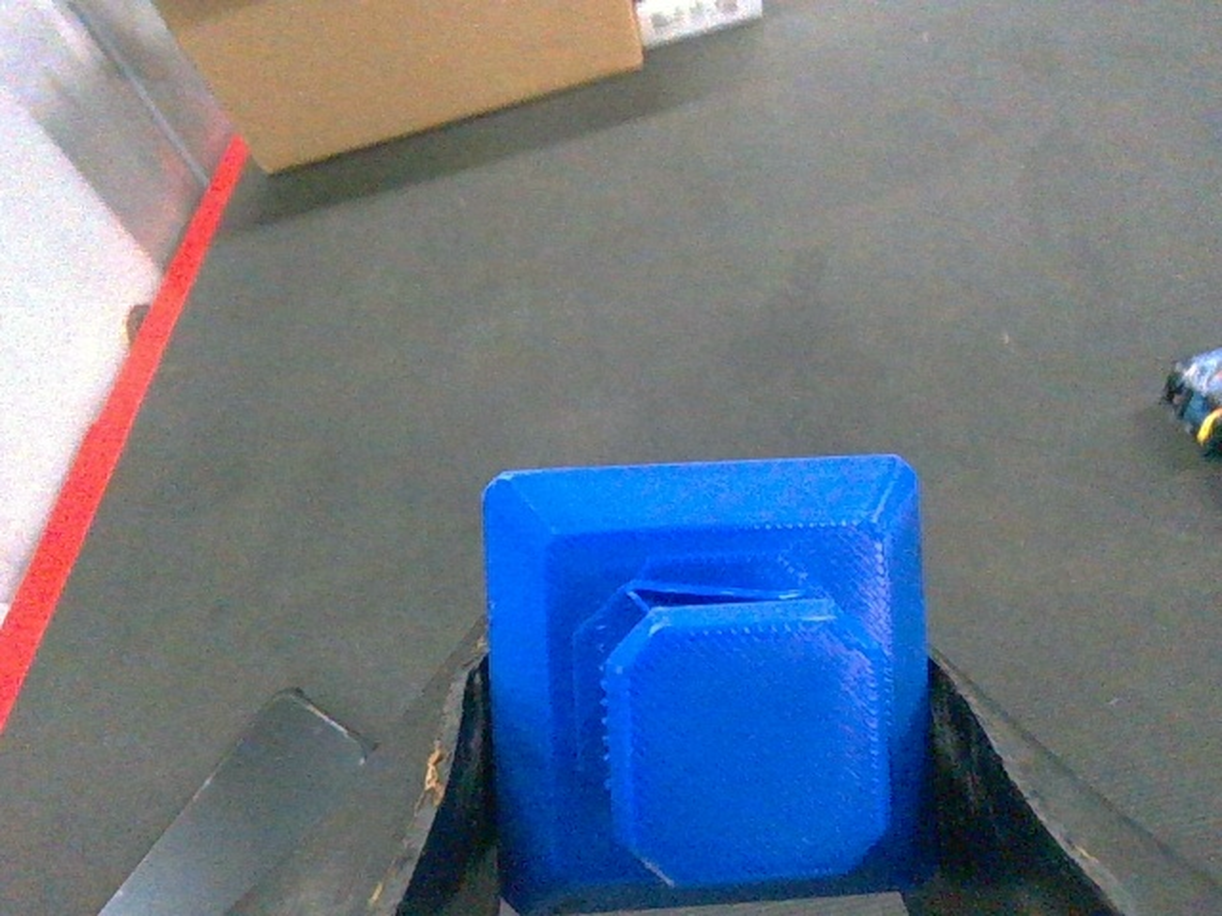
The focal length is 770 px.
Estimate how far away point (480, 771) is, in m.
0.074
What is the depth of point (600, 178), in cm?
73.0
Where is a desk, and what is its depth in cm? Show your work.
Position in the image: (802, 250)
Endpoints: (120, 467), (1181, 434)
Size in pixels = √((1181 − 120)² + (467 − 434)²) = 1062 px
Physical size ≈ 73.9 cm
Distance from the camera = focal length × physical size / size in pixels = 770 × 73.9 / 1062 = 53.6 cm
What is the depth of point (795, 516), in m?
0.076
